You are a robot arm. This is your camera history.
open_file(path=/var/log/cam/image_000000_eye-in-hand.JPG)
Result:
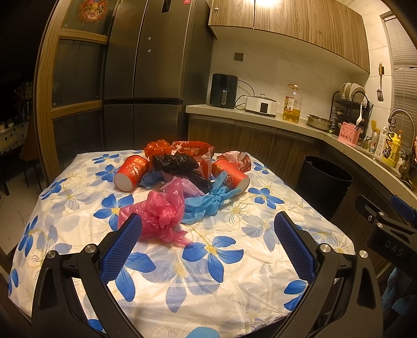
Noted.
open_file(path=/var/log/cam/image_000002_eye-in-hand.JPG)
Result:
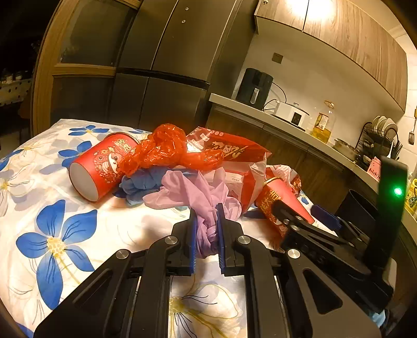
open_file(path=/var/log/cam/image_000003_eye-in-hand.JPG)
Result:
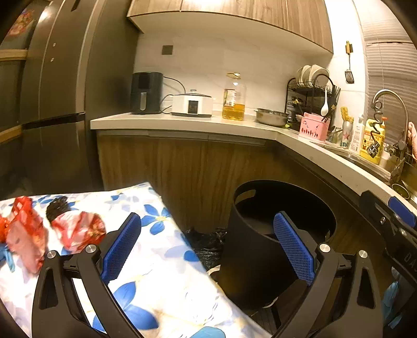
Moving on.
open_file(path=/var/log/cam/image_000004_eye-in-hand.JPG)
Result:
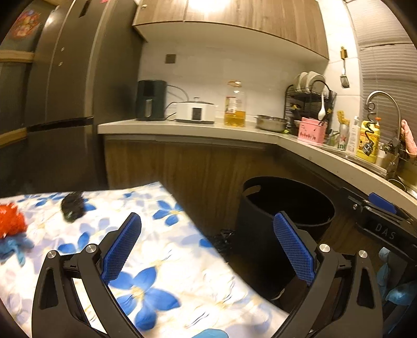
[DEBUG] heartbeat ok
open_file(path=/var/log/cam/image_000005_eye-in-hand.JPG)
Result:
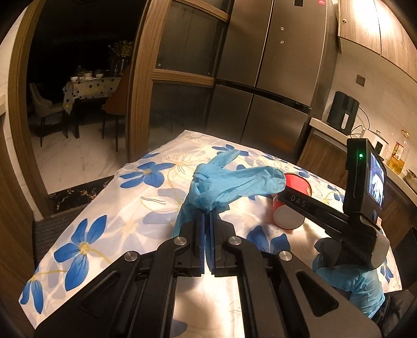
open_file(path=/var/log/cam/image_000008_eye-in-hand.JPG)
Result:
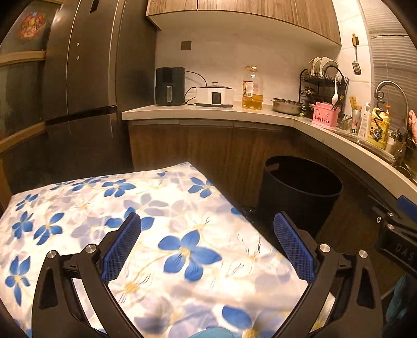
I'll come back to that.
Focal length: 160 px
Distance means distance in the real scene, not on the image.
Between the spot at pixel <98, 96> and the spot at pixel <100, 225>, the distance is 72 centimeters.
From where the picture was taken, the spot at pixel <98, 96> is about 64 centimeters away.
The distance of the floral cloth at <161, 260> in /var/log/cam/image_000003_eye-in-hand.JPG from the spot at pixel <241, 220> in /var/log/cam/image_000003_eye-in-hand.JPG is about 15 centimeters.
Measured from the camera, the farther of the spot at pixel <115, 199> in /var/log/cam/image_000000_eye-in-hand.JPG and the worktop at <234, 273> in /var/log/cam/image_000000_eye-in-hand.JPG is the spot at pixel <115, 199> in /var/log/cam/image_000000_eye-in-hand.JPG.
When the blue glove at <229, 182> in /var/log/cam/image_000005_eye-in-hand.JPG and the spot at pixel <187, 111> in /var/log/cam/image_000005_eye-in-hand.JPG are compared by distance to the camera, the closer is the blue glove at <229, 182> in /var/log/cam/image_000005_eye-in-hand.JPG.
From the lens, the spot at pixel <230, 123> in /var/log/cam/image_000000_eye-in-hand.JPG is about 104 centimeters away.
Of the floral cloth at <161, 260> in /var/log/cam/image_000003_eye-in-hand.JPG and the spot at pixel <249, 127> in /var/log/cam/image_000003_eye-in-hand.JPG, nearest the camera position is the floral cloth at <161, 260> in /var/log/cam/image_000003_eye-in-hand.JPG.
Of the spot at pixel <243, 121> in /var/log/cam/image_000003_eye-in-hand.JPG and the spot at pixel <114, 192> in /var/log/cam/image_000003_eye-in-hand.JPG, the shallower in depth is the spot at pixel <114, 192> in /var/log/cam/image_000003_eye-in-hand.JPG.
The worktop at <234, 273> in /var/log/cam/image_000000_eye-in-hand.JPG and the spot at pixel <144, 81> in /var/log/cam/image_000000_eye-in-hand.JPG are 112 centimeters apart.
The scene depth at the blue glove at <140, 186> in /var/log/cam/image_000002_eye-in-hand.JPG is 18 centimeters.
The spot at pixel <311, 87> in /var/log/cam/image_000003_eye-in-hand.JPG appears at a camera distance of 85 centimeters.
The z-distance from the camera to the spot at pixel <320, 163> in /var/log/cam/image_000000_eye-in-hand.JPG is 59 centimeters.
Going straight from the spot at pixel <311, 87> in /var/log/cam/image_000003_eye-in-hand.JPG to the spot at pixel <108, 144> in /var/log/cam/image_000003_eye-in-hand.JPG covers 132 centimeters.
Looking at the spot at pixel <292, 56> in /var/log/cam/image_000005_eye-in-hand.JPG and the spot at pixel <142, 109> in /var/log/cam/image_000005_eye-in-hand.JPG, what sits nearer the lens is the spot at pixel <292, 56> in /var/log/cam/image_000005_eye-in-hand.JPG.
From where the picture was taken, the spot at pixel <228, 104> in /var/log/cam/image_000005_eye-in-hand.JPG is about 105 centimeters away.
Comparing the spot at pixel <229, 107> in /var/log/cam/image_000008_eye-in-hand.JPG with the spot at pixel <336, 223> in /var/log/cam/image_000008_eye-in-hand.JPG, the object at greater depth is the spot at pixel <229, 107> in /var/log/cam/image_000008_eye-in-hand.JPG.
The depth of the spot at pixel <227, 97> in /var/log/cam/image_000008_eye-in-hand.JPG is 101 centimeters.
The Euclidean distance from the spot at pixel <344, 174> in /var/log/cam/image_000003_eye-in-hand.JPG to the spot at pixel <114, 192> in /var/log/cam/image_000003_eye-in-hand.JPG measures 63 centimeters.
